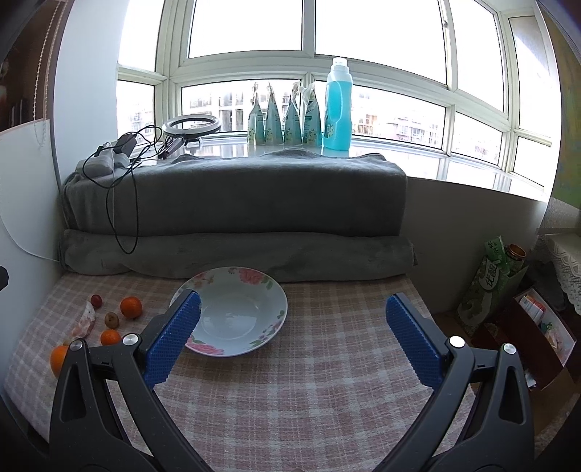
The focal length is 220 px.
Tell me the distance from the camera to the point at (346, 249).
(a) 39.5 centimetres
(b) 69.8 centimetres
(c) 22.4 centimetres
(d) 123.0 centimetres
Answer:
(a)
How much farther into the scene does the point at (222, 71) lie than the point at (108, 180)?
(a) 50.1 centimetres
(b) 96.6 centimetres
Answer:
(a)
camera to the point at (351, 203) distance pls
(a) 39.3 centimetres
(b) 58.4 centimetres
Answer:
(a)
Give the depth of the point at (386, 285) relative to the camera.
(a) 38.7 centimetres
(b) 19.9 centimetres
Answer:
(a)
Find the distance between the point at (430, 265) and the camera.
(a) 102.8 centimetres
(b) 22.7 centimetres
(c) 10.6 centimetres
(d) 48.3 centimetres
Answer:
(d)
What distance separates the point at (288, 123) from the camera?
(a) 69.1 centimetres
(b) 143.3 centimetres
Answer:
(a)
Measure the point at (346, 249) to the point at (430, 265), straight line.
(a) 27.0 centimetres
(b) 13.5 centimetres
Answer:
(a)
Tell me the distance between the point at (386, 285) and the point at (288, 123).
(a) 58.1 centimetres
(b) 24.2 centimetres
(c) 15.6 centimetres
(d) 37.5 centimetres
Answer:
(a)
